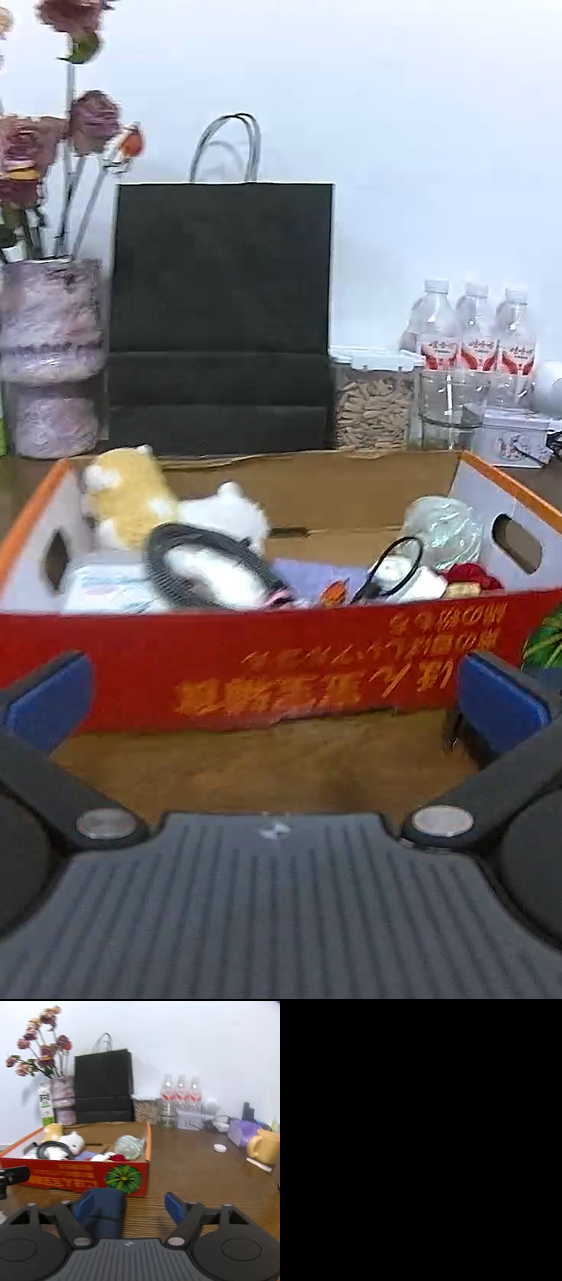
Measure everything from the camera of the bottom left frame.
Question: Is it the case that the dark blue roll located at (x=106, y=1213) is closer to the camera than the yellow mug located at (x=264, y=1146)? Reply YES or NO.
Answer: YES

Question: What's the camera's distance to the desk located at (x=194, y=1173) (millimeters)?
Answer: 333 millimeters

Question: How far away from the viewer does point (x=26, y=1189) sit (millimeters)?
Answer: 262 millimeters

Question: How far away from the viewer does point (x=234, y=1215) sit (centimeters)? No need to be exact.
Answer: 7 centimeters

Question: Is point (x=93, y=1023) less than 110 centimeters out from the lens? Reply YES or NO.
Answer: YES

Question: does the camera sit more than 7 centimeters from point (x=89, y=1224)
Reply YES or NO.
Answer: YES

